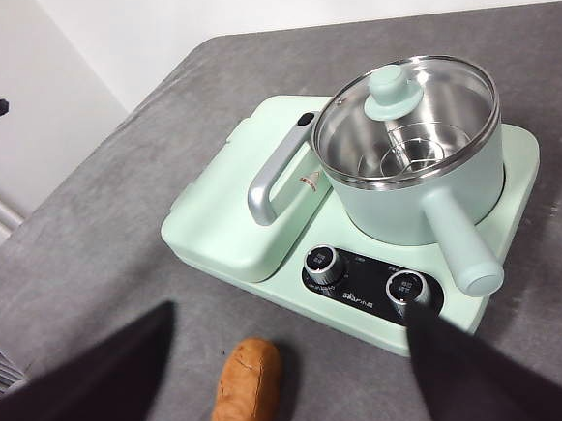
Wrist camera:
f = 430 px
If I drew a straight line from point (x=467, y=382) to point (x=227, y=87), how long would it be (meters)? They're about 0.837 meters apart.
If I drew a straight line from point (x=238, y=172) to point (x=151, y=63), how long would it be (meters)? They're about 0.932 meters apart.
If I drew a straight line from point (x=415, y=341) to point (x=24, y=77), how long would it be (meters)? They're about 1.538 meters apart.
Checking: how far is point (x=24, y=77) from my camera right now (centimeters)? It's 133.9 centimeters away.
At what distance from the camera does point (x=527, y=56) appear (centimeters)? 56.7 centimeters, roughly.
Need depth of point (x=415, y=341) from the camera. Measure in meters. 0.108 meters from the camera.
